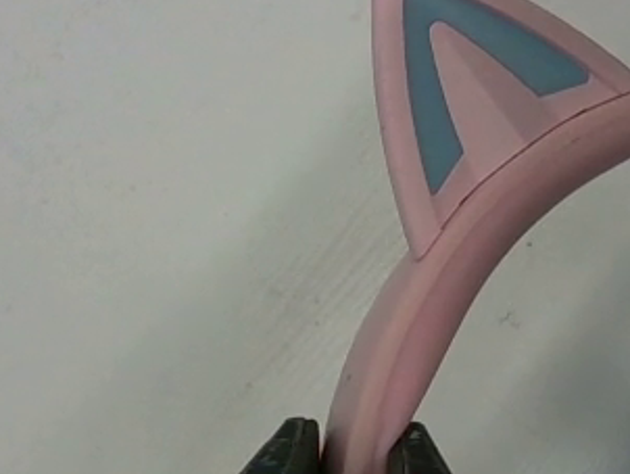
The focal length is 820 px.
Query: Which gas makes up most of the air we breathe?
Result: Nitrogen
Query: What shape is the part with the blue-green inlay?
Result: It is roughly a pointed triangle with slightly curved sides.
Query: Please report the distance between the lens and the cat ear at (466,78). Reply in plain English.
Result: The depth is 14.2 centimeters.
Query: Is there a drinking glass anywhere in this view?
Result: No, there isn't.
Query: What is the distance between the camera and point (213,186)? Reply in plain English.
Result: 40.5 centimeters, roughly.
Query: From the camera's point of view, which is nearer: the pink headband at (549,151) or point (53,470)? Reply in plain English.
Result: The pink headband at (549,151), it seems.
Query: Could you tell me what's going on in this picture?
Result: A curved pink band with a pointed, ear-like piece rises from the bottom of the view against a pale, slightly marked surface. The ear-like piece has a teal inlay, and dark gripper tips sit on either side of the band at the bottom edge.
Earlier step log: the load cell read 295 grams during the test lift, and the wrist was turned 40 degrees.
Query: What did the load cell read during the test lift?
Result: 295 grams
